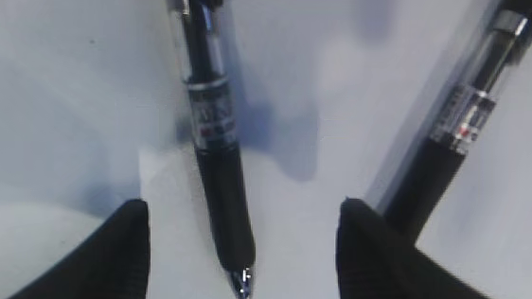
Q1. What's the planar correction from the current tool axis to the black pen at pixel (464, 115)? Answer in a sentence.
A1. Correction is 65 mm to the right and 22 mm up.

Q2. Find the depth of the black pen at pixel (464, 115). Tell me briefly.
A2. Roughly 138 mm from the viewpoint.

